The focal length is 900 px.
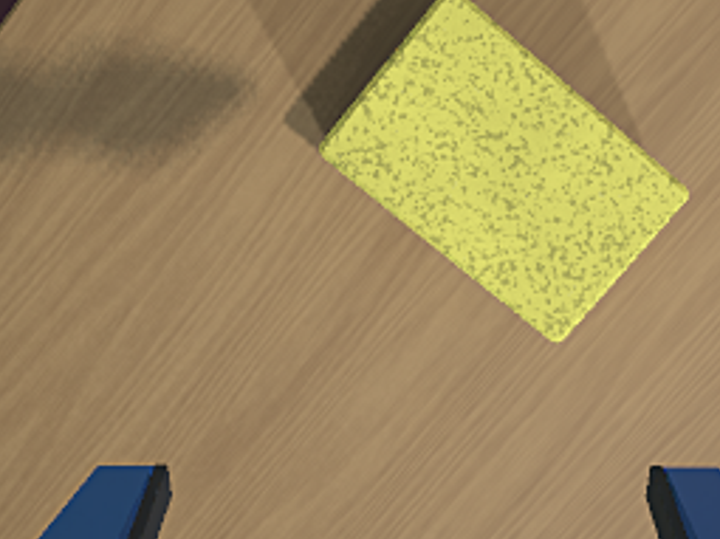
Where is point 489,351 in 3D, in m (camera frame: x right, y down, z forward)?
(0.052, 0.032, 0.355)

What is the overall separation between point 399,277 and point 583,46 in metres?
0.11

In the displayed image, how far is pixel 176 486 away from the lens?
373mm

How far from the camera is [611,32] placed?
1.061 feet

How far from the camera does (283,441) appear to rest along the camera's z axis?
0.37m

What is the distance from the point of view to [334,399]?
0.36 meters

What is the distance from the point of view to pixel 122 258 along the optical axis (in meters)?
0.35

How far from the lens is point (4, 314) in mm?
358

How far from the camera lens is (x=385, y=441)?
366mm

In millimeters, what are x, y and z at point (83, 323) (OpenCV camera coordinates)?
(-106, 20, 358)

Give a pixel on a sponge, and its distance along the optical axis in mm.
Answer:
[504, 167], 298 mm

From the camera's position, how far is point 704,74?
32.6 cm
